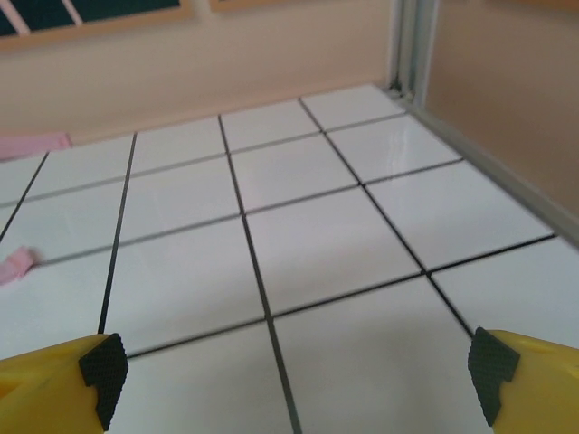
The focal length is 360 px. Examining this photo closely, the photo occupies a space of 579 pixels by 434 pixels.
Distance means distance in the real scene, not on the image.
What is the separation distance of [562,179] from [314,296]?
0.23m

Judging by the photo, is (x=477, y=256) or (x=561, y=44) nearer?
(x=477, y=256)

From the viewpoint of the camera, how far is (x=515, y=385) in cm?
7.5

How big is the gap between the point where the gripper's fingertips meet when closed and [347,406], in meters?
0.10

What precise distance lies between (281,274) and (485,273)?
0.12 m

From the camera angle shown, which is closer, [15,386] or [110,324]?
[15,386]

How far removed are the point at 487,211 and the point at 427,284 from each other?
86 mm

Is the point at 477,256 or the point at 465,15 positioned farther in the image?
the point at 465,15

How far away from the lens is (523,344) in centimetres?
7.8

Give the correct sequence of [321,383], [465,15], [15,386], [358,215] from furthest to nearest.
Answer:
1. [465,15]
2. [358,215]
3. [321,383]
4. [15,386]

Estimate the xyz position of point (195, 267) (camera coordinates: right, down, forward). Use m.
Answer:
(-0.064, 0.032, 0.246)

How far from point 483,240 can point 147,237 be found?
24.1cm

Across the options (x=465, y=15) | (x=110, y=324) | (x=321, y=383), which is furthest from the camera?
(x=465, y=15)

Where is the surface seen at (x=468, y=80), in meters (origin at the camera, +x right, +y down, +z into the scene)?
(0.193, -0.151, 0.383)

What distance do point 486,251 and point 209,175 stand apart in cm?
23.4

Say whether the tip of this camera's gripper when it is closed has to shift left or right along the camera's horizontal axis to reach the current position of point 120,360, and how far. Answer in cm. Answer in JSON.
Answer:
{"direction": "left", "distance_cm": 4.6}

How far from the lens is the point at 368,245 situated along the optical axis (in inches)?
9.58

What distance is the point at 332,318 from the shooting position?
0.20 metres

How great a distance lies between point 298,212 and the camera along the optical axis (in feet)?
0.91

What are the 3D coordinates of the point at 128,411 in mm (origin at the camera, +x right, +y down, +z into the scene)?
(-80, 95, 177)

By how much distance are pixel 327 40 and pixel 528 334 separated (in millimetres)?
397

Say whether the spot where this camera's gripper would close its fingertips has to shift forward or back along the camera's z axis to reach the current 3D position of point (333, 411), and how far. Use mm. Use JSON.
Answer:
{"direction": "forward", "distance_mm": 73}

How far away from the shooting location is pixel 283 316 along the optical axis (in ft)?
0.69

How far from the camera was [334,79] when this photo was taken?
0.48 m

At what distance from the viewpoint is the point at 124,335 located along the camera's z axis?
21.1 cm

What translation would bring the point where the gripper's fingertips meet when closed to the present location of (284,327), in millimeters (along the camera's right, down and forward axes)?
(-5, 26, 110)

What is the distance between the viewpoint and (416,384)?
0.560 feet
